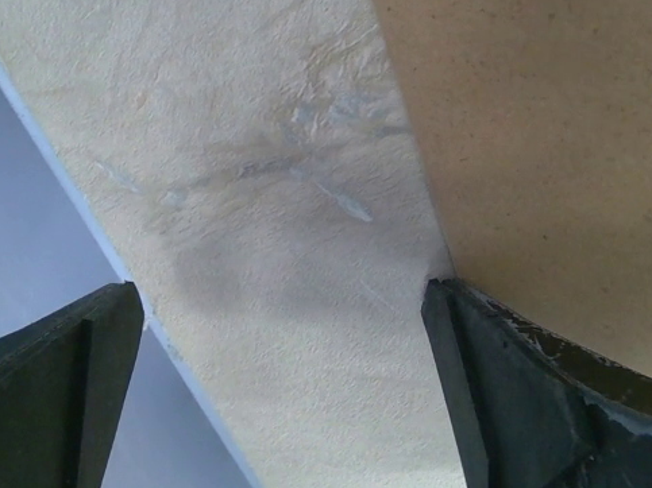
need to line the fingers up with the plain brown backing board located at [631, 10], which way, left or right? right
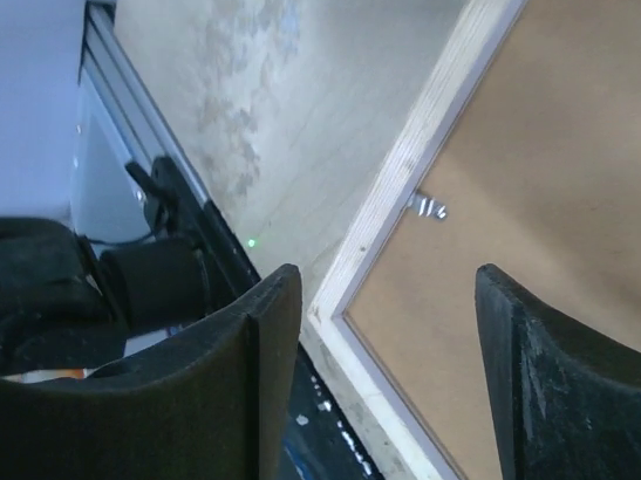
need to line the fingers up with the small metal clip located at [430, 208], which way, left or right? right
